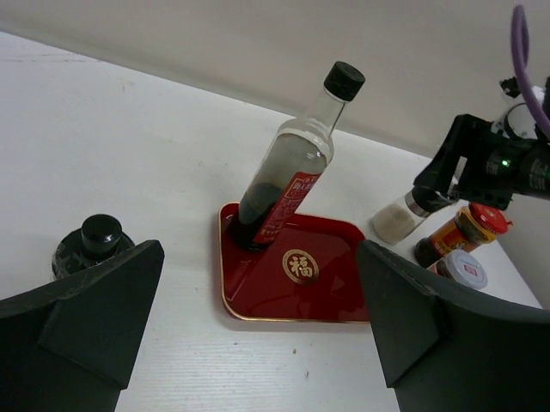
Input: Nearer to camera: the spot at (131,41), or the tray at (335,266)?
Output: It looks like the tray at (335,266) is nearer.
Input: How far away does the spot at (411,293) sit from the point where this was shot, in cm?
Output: I'd estimate 9.2 cm.
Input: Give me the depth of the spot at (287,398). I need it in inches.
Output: About 13.5 in.
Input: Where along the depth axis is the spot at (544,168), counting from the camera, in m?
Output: Around 0.324 m.
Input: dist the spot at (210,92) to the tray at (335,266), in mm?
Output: 411 mm
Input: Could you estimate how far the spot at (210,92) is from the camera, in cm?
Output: It's about 65.0 cm away.
